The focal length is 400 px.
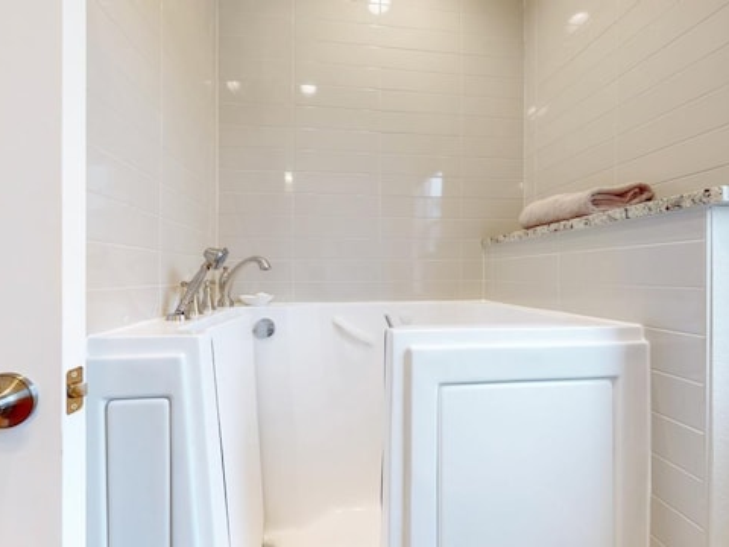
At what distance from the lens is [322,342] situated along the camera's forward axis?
170cm

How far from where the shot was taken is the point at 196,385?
765 mm

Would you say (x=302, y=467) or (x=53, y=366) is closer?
(x=53, y=366)

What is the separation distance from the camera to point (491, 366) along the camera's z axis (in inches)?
35.3

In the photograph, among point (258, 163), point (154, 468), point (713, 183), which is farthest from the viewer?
point (258, 163)

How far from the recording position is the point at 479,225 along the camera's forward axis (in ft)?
6.53

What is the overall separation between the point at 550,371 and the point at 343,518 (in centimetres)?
107

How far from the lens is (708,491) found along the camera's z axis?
2.70 ft

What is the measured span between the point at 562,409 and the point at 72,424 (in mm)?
928

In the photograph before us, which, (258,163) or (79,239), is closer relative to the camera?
(79,239)

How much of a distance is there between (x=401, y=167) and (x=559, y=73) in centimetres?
78

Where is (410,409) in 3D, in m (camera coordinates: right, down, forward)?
(0.10, 0.29, 0.85)

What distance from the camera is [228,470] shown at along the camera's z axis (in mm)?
980

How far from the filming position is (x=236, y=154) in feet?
5.90

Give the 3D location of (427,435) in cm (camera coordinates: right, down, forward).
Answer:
(13, 34, 86)

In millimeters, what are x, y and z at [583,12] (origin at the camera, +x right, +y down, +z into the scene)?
(864, -1028, 1600)

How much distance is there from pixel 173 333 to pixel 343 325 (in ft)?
3.18

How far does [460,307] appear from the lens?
1925 millimetres

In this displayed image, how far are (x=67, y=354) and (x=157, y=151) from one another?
2.55 ft

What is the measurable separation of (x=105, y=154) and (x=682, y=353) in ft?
4.22

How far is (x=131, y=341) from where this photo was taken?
74 centimetres

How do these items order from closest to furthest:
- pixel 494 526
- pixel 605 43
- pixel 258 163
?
pixel 494 526
pixel 605 43
pixel 258 163
